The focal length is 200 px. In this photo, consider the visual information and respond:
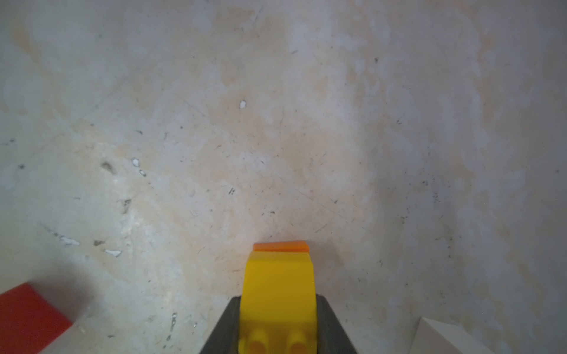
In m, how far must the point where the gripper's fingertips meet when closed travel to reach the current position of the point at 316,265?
0.033

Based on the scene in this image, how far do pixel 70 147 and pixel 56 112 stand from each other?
16mm

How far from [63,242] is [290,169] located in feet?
0.404

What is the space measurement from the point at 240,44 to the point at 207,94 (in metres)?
0.030

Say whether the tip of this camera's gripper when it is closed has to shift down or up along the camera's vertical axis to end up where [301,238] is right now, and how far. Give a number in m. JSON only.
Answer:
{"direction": "up", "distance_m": 0.021}

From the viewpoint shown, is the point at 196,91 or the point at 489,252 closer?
the point at 196,91

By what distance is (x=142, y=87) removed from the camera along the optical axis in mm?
100

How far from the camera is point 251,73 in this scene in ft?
0.347

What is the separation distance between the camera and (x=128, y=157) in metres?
0.102

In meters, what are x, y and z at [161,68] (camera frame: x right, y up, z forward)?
(-0.060, 0.055, 0.100)

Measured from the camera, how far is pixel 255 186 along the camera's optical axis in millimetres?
111

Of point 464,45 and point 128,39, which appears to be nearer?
point 128,39

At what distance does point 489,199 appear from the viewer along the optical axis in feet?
0.426

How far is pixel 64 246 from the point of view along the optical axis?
0.335ft

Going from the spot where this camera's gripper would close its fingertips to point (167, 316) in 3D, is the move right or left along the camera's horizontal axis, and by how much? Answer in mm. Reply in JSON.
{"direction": "left", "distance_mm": 64}

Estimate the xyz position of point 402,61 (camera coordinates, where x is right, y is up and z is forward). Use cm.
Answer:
(7.1, 6.7, 11.5)

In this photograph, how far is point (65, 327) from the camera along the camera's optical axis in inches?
4.11

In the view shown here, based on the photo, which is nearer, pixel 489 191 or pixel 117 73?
pixel 117 73

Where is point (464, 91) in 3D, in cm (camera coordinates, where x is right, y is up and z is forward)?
(11.3, 5.3, 12.1)

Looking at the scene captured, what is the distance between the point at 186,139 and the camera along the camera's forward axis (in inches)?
4.12

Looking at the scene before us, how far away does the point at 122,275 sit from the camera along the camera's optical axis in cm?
10.7

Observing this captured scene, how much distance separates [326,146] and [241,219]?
0.204 feet

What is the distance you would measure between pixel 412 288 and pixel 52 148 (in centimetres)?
21.6

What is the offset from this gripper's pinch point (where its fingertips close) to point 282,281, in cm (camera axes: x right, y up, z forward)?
(0.0, 1.1, -0.7)

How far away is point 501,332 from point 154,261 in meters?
0.235
